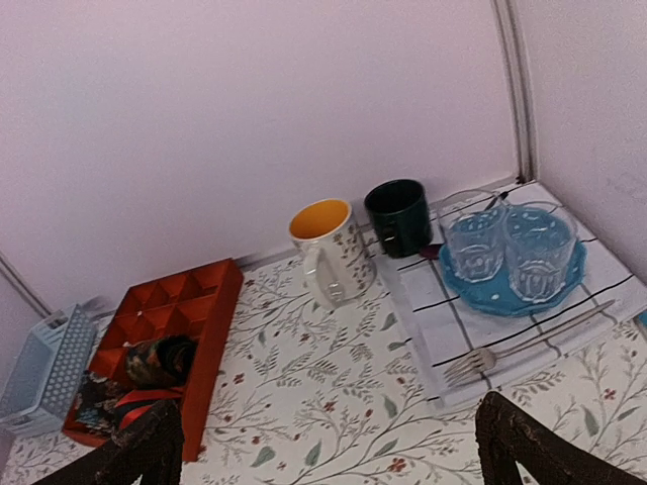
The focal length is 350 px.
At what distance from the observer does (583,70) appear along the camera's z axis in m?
0.314

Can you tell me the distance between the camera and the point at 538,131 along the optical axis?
493mm

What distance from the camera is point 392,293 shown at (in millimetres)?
452

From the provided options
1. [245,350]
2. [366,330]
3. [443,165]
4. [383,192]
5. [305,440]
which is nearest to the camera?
[305,440]

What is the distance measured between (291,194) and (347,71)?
223 millimetres

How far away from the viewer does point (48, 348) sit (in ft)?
2.134

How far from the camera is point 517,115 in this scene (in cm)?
49.9

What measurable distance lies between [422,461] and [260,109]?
50.5 cm

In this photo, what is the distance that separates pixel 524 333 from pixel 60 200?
813mm

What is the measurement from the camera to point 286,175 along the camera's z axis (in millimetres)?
560

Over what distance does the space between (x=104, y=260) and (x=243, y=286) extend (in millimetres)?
338

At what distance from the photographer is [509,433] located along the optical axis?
7.2cm

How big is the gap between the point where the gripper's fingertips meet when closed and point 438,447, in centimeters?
25.8

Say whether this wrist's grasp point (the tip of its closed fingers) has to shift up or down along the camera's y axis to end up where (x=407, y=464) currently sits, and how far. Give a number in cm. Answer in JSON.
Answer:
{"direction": "down", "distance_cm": 16.1}

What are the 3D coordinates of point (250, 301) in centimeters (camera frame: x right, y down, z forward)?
(-12.3, 10.1, 55.3)

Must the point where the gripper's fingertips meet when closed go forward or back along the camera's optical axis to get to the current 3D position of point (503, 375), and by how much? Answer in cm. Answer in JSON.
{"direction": "forward", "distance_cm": 20.2}

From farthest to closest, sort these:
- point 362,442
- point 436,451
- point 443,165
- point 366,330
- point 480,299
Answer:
point 443,165
point 366,330
point 480,299
point 362,442
point 436,451

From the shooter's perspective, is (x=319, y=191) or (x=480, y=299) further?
(x=319, y=191)

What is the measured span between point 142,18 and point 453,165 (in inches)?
22.18

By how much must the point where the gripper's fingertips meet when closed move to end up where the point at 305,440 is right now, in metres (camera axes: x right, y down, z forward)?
(-0.023, 0.165, 0.239)

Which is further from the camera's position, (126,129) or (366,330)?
(126,129)

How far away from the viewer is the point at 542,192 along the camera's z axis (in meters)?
0.486

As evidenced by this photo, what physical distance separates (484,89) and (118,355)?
75.8cm

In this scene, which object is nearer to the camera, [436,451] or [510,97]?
[436,451]

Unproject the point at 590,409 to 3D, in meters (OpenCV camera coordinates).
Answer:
(0.254, 0.162, 0.234)

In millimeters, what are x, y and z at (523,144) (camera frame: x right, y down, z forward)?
(348, -167, 523)

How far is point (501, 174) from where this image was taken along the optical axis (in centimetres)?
57.0
